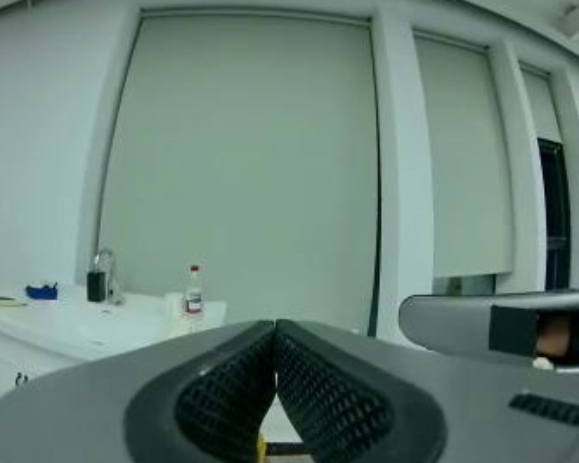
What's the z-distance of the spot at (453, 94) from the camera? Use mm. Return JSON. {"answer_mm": 1681}
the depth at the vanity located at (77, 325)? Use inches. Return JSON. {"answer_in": 36.2}
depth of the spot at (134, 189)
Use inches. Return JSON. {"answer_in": 55.5}
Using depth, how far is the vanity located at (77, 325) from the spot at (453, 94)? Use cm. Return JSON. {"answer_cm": 273.6}
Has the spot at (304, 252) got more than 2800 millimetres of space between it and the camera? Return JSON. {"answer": false}
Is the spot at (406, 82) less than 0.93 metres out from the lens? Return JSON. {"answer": false}
